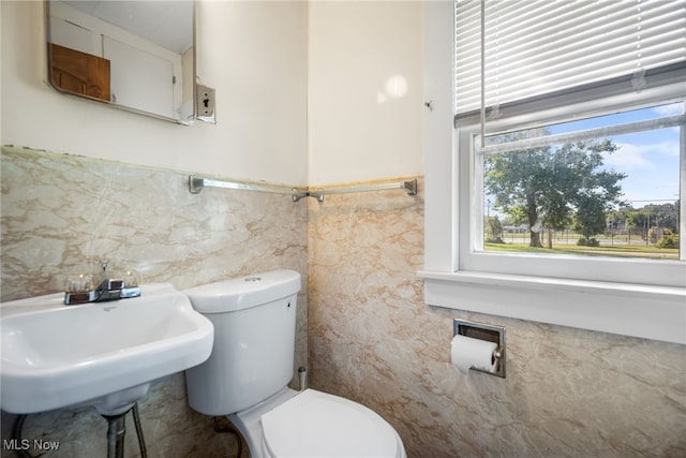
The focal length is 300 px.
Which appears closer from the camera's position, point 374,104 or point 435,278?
point 435,278

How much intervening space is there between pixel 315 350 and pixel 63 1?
4.84ft

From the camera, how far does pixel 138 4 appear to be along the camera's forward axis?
0.93 m

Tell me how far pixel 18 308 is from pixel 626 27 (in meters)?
1.68

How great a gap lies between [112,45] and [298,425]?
1.22m

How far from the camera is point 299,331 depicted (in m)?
1.43

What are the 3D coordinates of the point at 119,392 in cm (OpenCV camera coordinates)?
(-47, 34, 64)

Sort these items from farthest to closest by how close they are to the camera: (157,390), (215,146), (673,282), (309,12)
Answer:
(309,12)
(215,146)
(157,390)
(673,282)

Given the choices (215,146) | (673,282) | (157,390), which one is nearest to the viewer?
(673,282)

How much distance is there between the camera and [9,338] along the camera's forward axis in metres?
0.63

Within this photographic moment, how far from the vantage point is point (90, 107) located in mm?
848

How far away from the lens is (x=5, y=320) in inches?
25.2

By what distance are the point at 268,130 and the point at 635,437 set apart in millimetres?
1547

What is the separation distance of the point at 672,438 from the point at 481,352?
45 centimetres

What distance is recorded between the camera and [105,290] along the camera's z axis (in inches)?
31.2

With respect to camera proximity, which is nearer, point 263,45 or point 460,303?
point 460,303

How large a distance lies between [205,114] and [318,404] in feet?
3.47

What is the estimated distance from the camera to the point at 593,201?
902mm

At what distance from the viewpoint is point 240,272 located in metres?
1.21

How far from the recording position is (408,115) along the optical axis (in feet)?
3.83

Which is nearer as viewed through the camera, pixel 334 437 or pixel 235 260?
pixel 334 437

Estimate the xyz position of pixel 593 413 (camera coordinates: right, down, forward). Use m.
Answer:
(0.69, 0.51, 0.83)

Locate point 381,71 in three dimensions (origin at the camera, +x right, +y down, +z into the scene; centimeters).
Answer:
(16, -65, 124)
